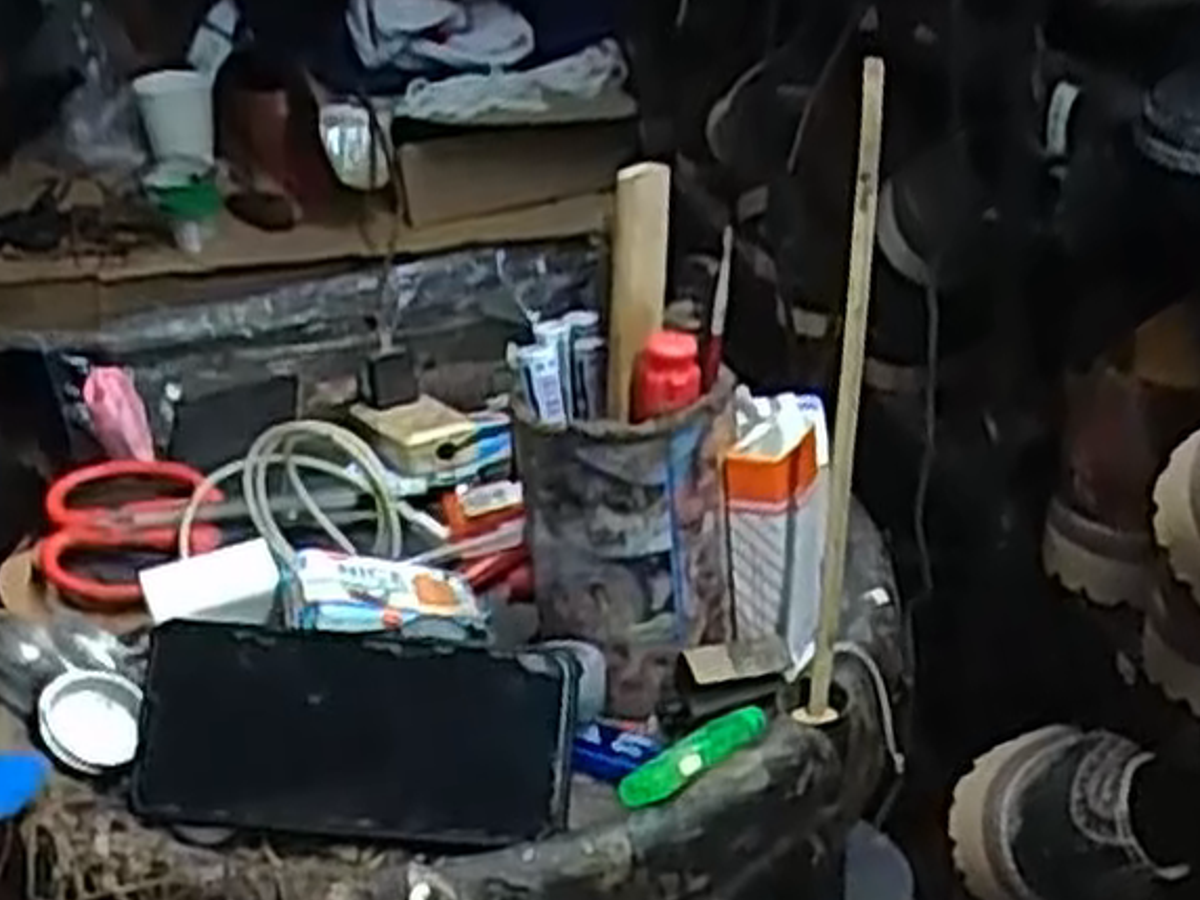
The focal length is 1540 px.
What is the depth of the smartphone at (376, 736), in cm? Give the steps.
Edges: (142, 717), (568, 756)
Actual size across the view ≈ 16.2 cm
Size in the image = √((568 - 142)² + (756 - 717)²) = 428 px
Depth = focal length × actual size / size in the image = 1540 × 16.2 / 428 = 58.3 cm
